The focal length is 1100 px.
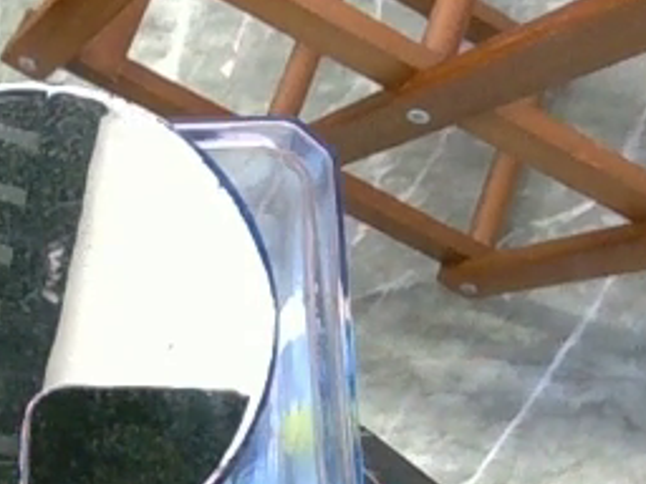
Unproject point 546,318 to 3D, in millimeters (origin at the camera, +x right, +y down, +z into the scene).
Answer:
(92, 34, 492)

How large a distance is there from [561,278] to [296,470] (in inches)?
13.78

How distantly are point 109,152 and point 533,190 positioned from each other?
17.02 inches

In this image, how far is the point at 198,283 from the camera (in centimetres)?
10.0

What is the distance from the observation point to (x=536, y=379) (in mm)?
480

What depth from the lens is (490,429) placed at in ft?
1.558

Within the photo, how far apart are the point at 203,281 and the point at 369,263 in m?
0.422

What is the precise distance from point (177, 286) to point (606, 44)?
0.228 m

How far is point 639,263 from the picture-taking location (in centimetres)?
41.8

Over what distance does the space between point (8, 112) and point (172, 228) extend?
2.0 cm

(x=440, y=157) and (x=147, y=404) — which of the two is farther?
(x=440, y=157)

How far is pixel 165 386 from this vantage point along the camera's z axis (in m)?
0.098

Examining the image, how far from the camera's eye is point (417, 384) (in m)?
0.491

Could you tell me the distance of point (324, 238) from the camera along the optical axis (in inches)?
5.05

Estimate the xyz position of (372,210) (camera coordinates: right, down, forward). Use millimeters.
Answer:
(18, -13, 469)

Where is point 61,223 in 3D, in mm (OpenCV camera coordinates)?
(-24, -2, 100)

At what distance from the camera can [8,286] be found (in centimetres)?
9.8

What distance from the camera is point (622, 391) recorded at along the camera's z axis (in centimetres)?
47.1

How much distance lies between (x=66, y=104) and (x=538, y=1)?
48.7cm
